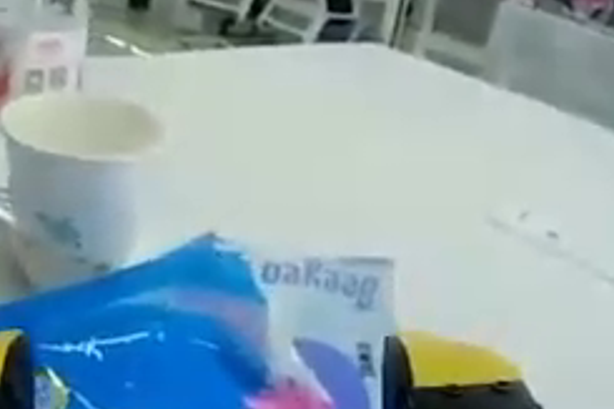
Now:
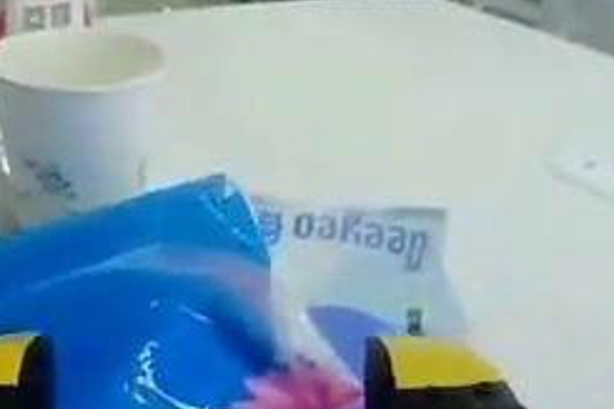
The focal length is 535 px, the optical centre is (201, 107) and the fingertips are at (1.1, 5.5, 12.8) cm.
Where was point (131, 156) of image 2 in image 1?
[130, 214]
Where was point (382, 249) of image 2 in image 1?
[337, 292]
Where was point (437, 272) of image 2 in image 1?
[386, 311]
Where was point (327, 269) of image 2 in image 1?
[293, 309]
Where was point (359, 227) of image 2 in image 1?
[319, 273]
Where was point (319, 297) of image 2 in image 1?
[295, 331]
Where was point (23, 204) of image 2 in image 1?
[28, 251]
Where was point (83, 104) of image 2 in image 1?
[94, 170]
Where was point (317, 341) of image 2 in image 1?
[301, 367]
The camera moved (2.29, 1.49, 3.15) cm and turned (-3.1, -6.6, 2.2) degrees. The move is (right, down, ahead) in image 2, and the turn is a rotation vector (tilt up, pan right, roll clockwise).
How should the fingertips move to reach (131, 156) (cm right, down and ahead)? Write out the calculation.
Match in image 1: (130, 214)
Lens distortion: small
Corrected for the turn = (130, 214) rotated by (3.1, 6.6, -2.2) degrees = (196, 185)
Shift in x = 196 - 131 = 65 px
Pixels from centre = 196 - 201 = -5 px
Depth = (focal length * move right - pixels from centre * move ahead) / shift = (535 * 2.29 - (-5) * 3.15) / 65 = (1225.15 - (-15.75)) / 65 = 1240.9 / 65 = 19.1 cm
Right of the camera = (x - centre x) * depth / focal length = (131 - 201) * 19.1 / 535 = -2.5 cm
Down from the camera = (y - centre y) * depth / focal length = (156 - 107) * 19.1 / 535 = 1.7 cm
From the fingertips = (right, down, depth) - fingertips = (-2.5, 1.7, 19.1) - (1.1, 5.5, 12.8) = (-3.6, -3.8, 6.3) cm
Between the fingers? no
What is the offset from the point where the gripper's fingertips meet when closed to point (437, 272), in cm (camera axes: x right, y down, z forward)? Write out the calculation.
Match in image 1: (386, 311)
Lens distortion: too large to triangulate
Depth: about 19.6 cm
Right of the camera: about 9.6 cm
Down from the camera: about 6.7 cm
From the fingertips = (right, down, depth) - fingertips = (9.6, 6.7, 19.6) - (1.1, 5.5, 12.8) = (8.5, 1.2, 6.8) cm
Between the fingers? no
